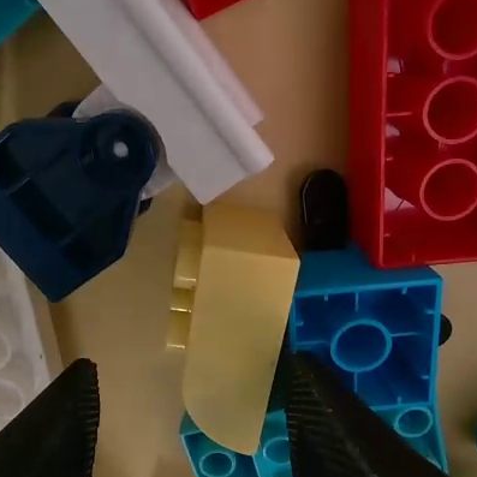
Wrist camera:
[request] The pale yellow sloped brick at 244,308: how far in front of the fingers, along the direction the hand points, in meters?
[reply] 0.011 m.
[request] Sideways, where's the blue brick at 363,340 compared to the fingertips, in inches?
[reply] Roughly 1.6 in right.
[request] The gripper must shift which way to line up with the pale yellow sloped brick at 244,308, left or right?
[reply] The pale yellow sloped brick at 244,308? right.
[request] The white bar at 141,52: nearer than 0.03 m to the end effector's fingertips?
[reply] No.
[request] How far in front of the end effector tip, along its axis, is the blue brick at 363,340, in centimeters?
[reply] 1.7 cm forward.
